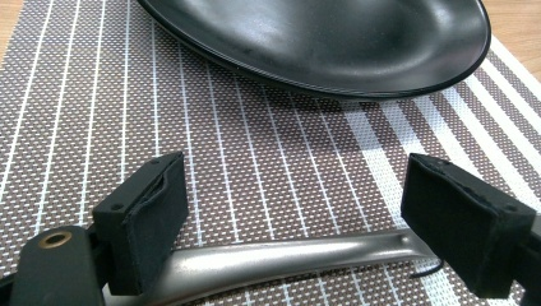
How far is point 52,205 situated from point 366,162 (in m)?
0.124

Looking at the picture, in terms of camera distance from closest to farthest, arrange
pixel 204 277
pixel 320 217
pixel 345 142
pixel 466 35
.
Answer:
1. pixel 204 277
2. pixel 320 217
3. pixel 345 142
4. pixel 466 35

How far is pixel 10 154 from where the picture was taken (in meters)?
0.102

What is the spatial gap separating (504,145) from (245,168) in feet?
0.456

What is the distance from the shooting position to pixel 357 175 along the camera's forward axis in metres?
0.121

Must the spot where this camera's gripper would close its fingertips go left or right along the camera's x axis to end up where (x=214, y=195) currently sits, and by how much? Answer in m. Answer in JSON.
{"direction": "left", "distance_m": 0.031}

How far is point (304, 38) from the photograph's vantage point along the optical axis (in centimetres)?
15.7

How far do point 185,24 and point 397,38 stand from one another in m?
0.124

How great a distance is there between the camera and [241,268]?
89mm

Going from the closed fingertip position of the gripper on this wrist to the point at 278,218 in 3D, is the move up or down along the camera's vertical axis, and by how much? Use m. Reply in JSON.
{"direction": "down", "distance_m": 0.018}

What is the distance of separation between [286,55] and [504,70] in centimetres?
15.3

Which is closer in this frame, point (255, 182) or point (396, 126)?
point (255, 182)

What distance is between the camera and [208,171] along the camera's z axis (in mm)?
111

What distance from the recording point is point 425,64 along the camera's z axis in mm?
150

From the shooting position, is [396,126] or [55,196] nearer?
[55,196]

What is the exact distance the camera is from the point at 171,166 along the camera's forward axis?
0.261ft

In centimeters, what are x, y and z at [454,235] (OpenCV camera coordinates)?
(4.7, 2.1, 7.0)

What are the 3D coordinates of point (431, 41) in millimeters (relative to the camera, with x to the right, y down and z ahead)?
(97, -67, 165)

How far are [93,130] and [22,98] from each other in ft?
0.114

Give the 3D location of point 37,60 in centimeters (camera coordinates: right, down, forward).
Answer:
(-10.8, -4.3, 12.7)

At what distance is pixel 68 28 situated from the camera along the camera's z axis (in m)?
0.141

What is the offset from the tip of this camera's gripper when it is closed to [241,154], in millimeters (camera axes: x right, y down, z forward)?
(-22, -7, 4)

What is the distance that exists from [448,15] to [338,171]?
0.455 ft

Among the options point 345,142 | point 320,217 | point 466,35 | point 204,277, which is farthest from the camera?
point 466,35

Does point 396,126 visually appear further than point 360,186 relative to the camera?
Yes

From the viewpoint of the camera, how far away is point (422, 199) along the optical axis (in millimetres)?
81

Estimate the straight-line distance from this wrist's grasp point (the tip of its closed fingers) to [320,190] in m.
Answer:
0.014
